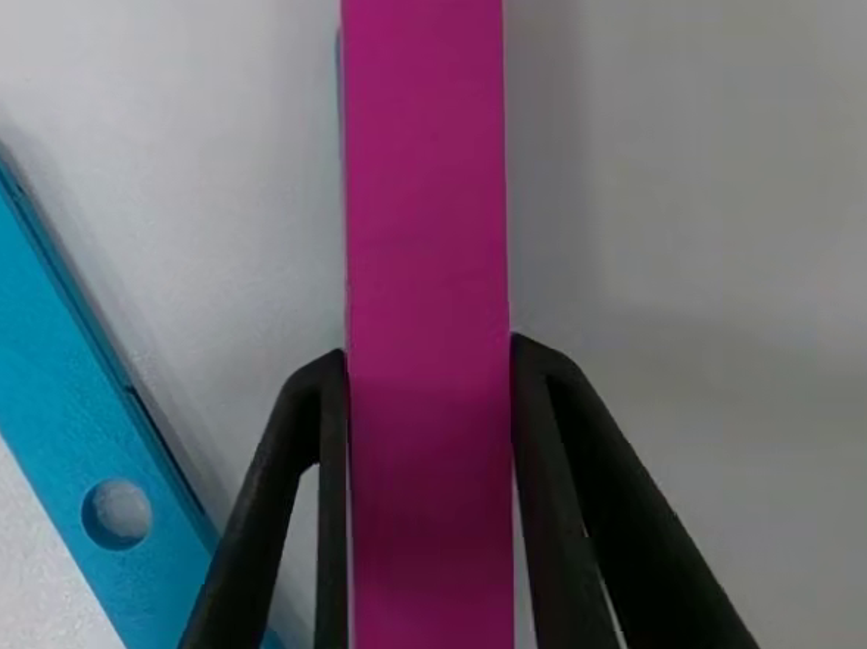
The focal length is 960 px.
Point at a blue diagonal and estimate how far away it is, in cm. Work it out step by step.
Position in the image: (52, 424)
Edge pixels: (1, 434), (123, 362)
Size in pixels = √((123 - 1)² + (434 - 362)²) = 142 px
Physical size ≈ 1.9 cm
Distance = focal length · physical size / size in pixels = 960 · 1.9 / 142 = 12.8 cm
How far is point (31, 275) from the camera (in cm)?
12.9
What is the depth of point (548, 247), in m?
0.133
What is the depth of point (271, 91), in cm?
13.4
